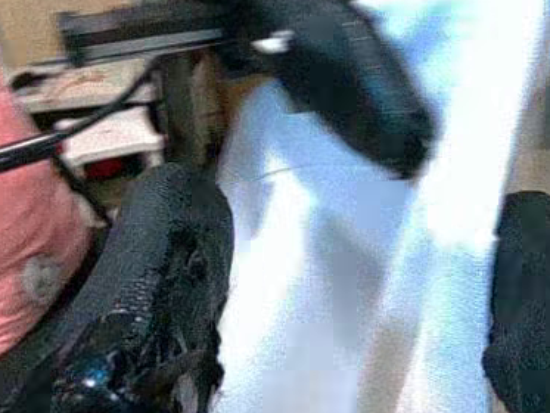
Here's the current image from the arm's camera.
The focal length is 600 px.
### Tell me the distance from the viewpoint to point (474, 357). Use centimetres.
~8.7 cm

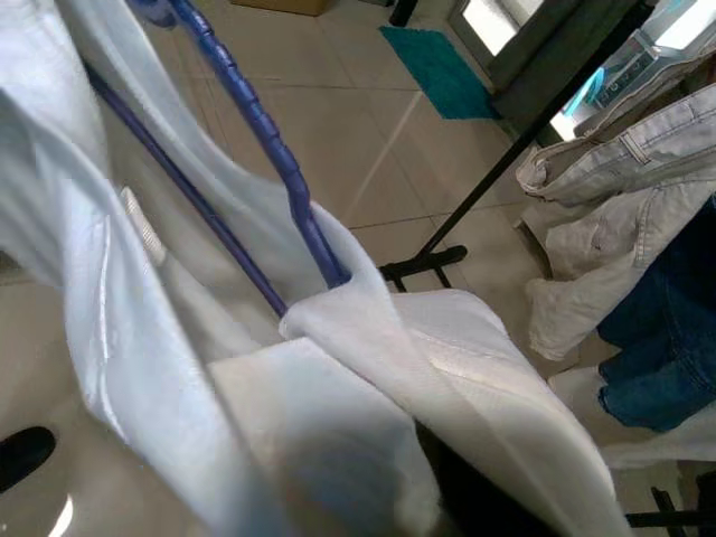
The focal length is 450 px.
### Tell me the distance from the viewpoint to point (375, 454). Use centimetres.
~9.0 cm

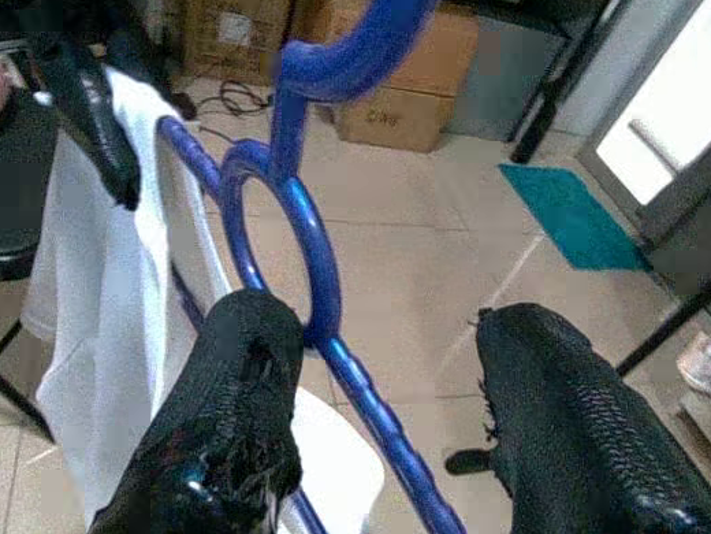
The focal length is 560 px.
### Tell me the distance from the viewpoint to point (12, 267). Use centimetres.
~70.8 cm

